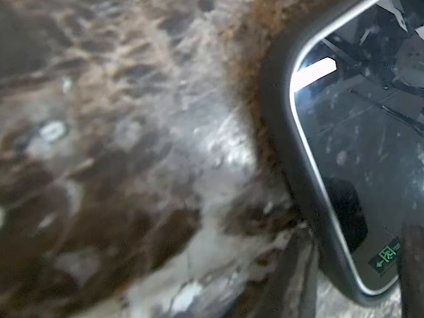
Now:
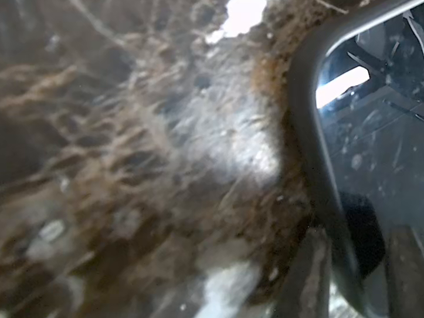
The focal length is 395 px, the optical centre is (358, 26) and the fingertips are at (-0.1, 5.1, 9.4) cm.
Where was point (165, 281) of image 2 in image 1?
[162, 199]
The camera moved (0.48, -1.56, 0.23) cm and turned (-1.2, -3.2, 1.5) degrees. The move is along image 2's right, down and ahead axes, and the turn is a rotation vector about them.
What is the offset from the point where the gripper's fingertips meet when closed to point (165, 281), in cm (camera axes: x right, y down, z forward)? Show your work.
Same point in image 1: (162, 199)
Lens distortion: small
Corrected for the turn = (162, 199) rotated by (1.2, 3.2, -1.5) degrees = (195, 190)
Shift in y = 190 − 281 = -91 px
Pixels from centre = 190 − 26 = 164 px
Depth = (focal length × move down − pixels from centre × move ahead) / shift = (395 × (-1.56) − 164 × 0.23) / (-91) = (-616.2 − 37.72) / (-91) = -653.92 / (-91) = 7.2 cm
Right of the camera ≈ -3.5 cm
Down from the camera ≈ 4.4 cm
Offset = (right, down, depth) − fingertips = (-3.5, 4.4, 7.2) − (-0.1, 5.1, 9.4) = (-3.4, -0.7, -2.2) cm
Between the fingers? maybe
